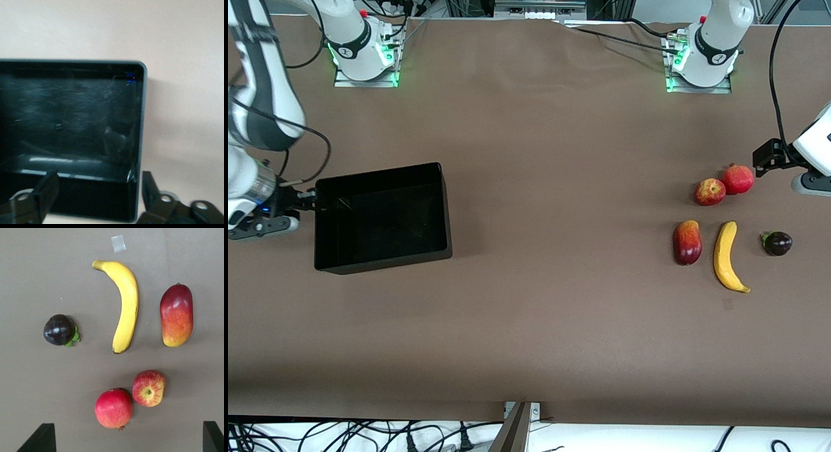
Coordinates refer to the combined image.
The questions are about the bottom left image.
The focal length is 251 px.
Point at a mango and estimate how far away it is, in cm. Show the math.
Location: (177, 313)
Edges: (177, 284), (177, 346)
Size in the image = 346 - 284 = 62 px
Physical size: about 11.7 cm
Depth = focal length * physical size / size in the image = 251 * 11.7 / 62 = 47.4 cm
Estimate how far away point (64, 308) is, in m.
0.52
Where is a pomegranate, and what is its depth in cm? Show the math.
Location: (113, 408)
Edges: (113, 389), (113, 428)
Size in the image = 428 - 389 = 39 px
Physical size: about 7.8 cm
Depth = focal length * physical size / size in the image = 251 * 7.8 / 39 = 50.2 cm
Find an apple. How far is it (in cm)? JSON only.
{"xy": [150, 388], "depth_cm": 48.4}
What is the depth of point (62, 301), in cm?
52.2
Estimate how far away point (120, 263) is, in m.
0.48
